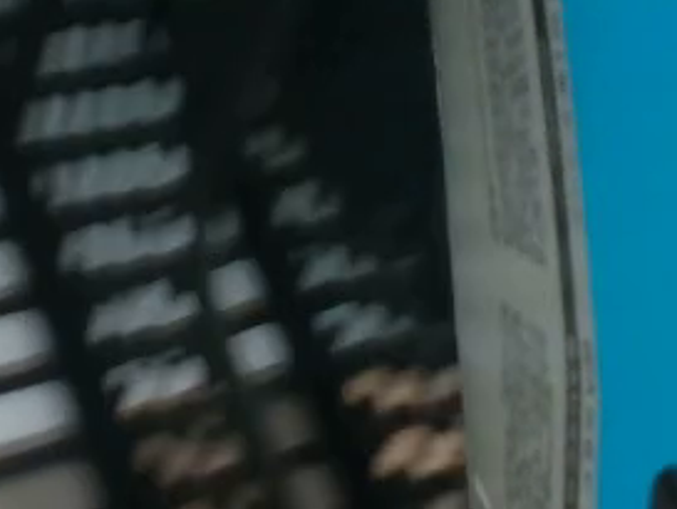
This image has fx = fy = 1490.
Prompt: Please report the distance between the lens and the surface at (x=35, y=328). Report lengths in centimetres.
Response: Roughly 49.2 centimeters from the viewpoint.

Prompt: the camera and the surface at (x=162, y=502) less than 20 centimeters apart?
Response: No

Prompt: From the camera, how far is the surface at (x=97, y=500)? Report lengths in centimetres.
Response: 46.1 centimeters or so.

